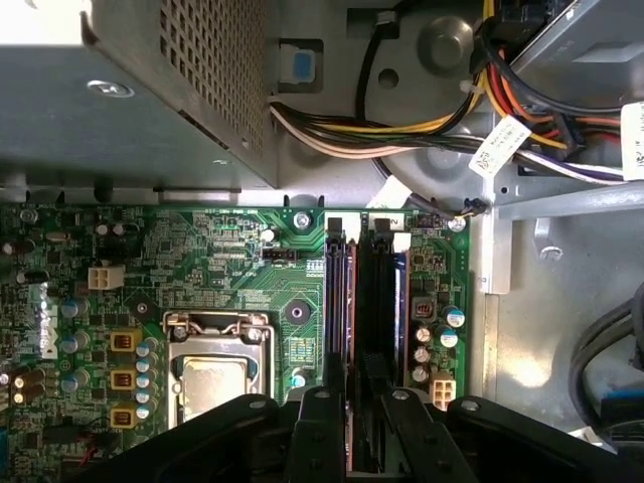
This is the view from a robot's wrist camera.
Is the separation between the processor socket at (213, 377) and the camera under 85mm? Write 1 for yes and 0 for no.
0
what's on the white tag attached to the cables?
small black printed text
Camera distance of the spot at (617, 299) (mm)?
The range from the camera to the spot at (617, 299) is 201mm.
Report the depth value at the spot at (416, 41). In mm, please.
Measured from the camera, the spot at (416, 41) is 194mm away.
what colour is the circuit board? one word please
green
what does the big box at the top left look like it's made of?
it looks like it's made of bare grey metal.
